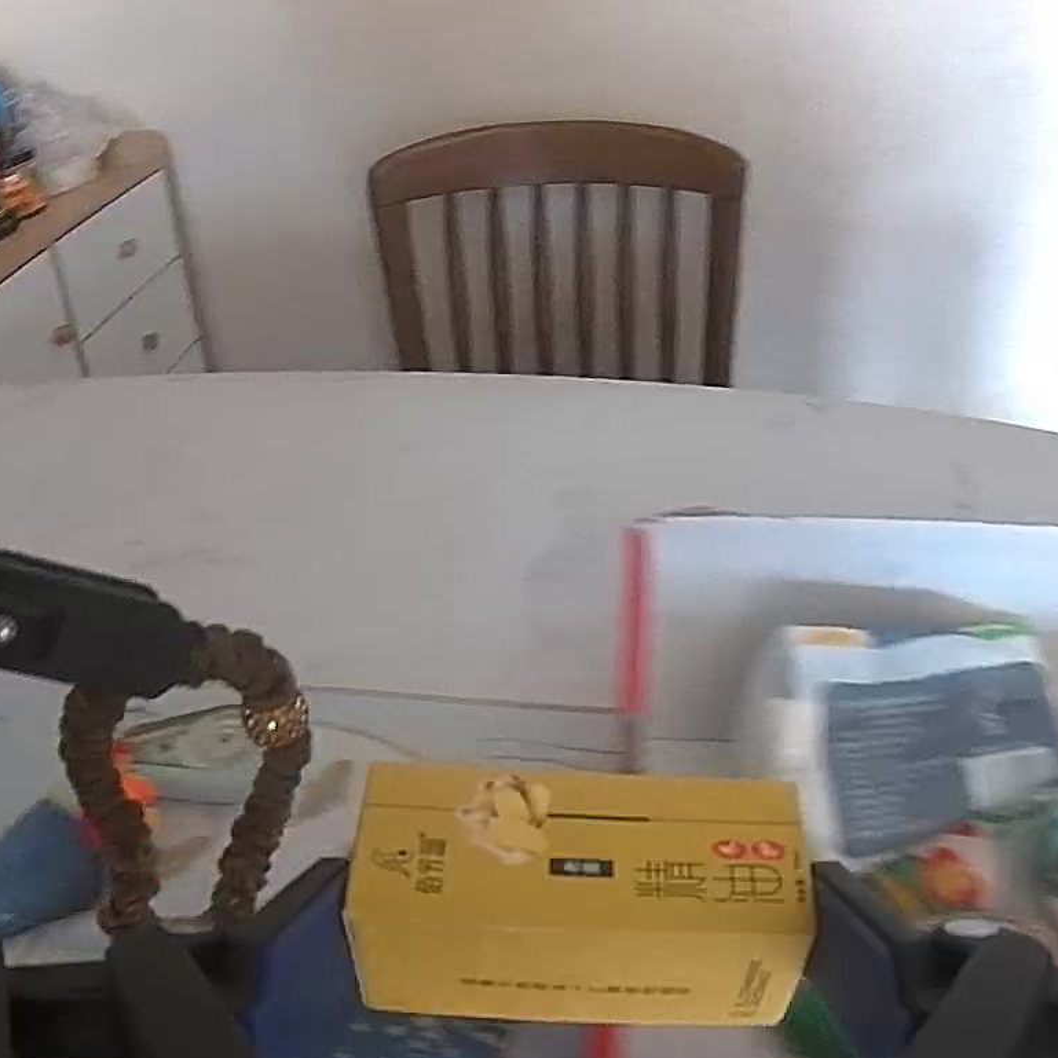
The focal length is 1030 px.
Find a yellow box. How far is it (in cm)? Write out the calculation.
Pixel: (589, 897)
Endpoints: (349, 885), (812, 906)
Apparent size = √((812 − 349)² + (906 − 885)²) = 463 px
True size ≈ 5.9 cm
Depth = focal length × true size ÷ apparent size = 1030 × 5.9 ÷ 463 = 13.1 cm
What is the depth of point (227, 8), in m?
1.062
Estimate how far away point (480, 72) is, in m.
1.111
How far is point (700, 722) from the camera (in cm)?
40.9
